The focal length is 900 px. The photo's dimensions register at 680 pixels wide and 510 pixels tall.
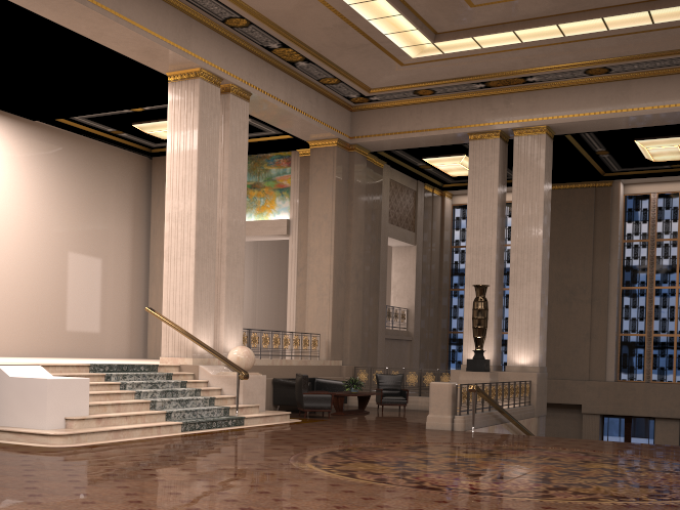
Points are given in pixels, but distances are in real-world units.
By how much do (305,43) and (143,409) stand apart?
27.7ft

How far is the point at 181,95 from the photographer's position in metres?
16.9

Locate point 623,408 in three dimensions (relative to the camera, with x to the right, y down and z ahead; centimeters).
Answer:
(781, 425, 2516)

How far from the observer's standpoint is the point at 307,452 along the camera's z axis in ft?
36.6

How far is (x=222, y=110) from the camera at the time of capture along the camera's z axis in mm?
17736

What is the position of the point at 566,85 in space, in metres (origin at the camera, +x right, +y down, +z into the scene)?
(4.83, -3.57, 20.27)

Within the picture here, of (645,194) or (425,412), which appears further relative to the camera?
(645,194)

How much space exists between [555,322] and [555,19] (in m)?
11.5

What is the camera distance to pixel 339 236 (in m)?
21.9

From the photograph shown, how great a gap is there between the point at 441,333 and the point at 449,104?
8.89 m

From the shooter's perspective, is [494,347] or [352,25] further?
[494,347]

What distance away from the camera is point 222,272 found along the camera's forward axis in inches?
683

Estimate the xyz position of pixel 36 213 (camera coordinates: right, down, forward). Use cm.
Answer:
(-696, -96, 2054)

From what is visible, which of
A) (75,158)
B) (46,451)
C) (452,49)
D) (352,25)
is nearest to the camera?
(46,451)

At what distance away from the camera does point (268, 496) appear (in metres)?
7.51

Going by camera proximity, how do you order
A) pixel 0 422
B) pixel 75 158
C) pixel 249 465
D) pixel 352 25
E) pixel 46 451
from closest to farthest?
pixel 249 465 → pixel 46 451 → pixel 0 422 → pixel 352 25 → pixel 75 158

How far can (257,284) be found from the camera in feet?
96.5

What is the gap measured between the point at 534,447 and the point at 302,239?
1111 centimetres

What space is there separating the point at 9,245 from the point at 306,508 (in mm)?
14764

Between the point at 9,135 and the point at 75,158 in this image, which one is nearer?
the point at 9,135

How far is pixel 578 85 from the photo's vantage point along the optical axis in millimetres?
20157

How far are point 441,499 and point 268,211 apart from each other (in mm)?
16252

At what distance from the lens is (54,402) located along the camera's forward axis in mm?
11424
